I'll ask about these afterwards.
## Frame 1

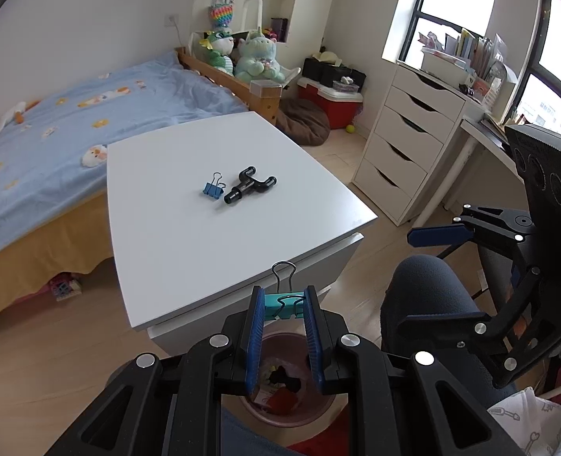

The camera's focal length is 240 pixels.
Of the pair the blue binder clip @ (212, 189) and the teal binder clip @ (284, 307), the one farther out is the blue binder clip.
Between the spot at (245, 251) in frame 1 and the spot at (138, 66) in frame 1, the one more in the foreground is the spot at (245, 251) in frame 1.
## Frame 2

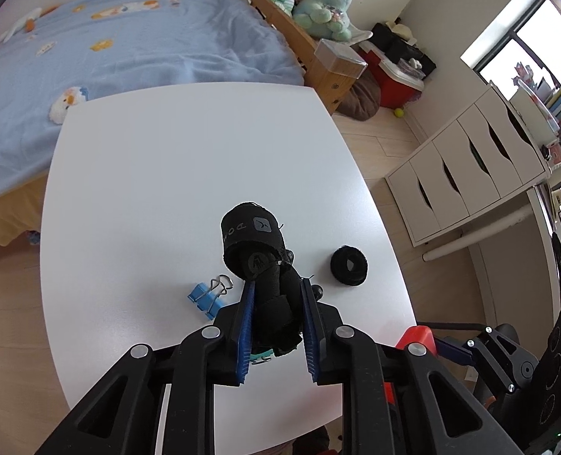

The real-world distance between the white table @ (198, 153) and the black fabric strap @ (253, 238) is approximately 13 cm.
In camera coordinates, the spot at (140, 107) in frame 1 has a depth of 69 cm.
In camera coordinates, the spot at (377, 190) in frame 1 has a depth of 110 cm.
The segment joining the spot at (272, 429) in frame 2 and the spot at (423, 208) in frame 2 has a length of 96 cm.
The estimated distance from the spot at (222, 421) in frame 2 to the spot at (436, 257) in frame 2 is 104 cm.
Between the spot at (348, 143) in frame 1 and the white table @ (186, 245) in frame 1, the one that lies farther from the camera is the spot at (348, 143) in frame 1.
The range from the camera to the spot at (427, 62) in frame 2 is 97 cm.
